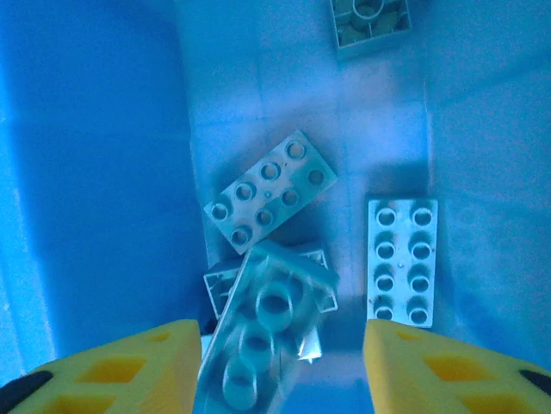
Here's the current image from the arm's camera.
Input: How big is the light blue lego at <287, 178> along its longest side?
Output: End to end, the light blue lego at <287, 178> spans about 6.3 cm.
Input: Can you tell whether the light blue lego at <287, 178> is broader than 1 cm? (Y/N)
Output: Y
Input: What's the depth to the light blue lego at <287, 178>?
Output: The light blue lego at <287, 178> lies at roughly 16.5 cm from the camera.
